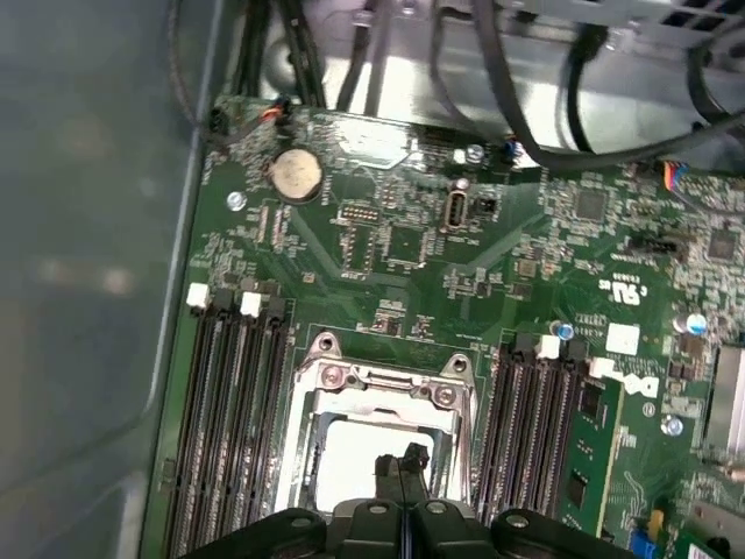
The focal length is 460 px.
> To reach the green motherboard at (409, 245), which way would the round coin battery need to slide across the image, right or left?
right
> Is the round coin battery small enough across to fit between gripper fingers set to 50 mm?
yes
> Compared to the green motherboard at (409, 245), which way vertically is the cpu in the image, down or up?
down
